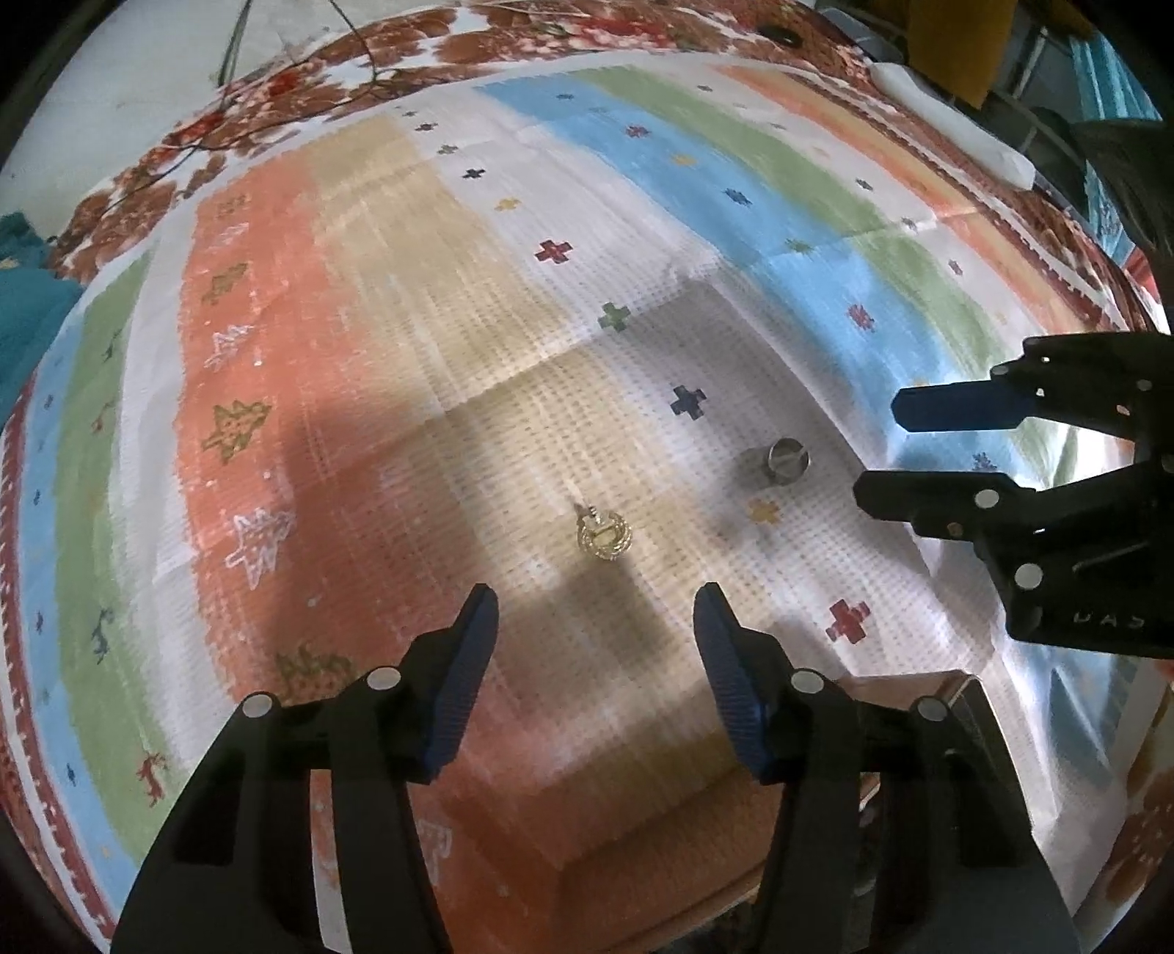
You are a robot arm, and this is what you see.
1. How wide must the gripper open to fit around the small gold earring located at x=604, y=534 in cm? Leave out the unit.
2.1
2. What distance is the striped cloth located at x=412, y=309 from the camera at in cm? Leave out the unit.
20.3
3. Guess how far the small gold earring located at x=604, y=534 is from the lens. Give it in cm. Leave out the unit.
16.7
